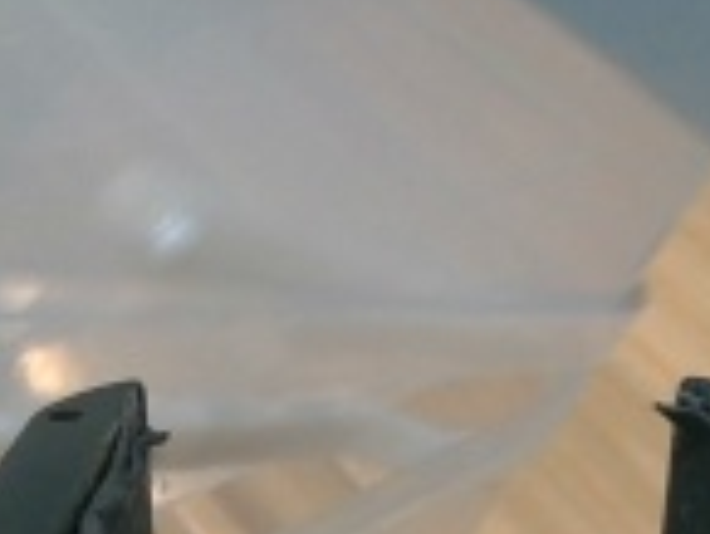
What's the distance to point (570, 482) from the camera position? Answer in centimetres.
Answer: Point (570, 482) sits about 32.2 centimetres away.
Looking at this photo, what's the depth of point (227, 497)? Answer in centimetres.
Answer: 29.1 centimetres or so.
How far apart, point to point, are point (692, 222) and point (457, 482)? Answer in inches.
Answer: About 11.1 inches, straight-line.
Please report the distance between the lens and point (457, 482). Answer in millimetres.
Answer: Point (457, 482) sits about 192 millimetres away.
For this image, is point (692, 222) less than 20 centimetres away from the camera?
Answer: no
